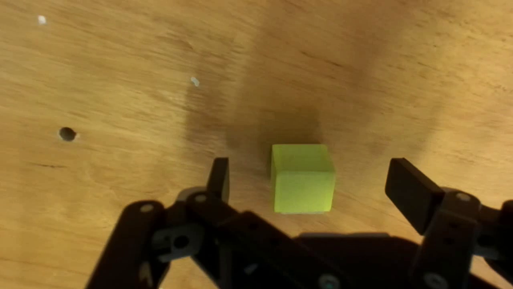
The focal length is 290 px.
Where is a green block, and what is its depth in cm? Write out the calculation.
Pixel: (301, 163)
Edges: (302, 144), (303, 213)
Span in the image = √((303 - 302)² + (213 - 144)²) = 69 px
Real span ≈ 4.0 cm
Depth = focal length · real span / span in the image = 290 · 4.0 / 69 = 16.8 cm
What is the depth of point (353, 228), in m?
0.214
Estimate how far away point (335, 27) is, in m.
0.162
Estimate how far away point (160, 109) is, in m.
0.177
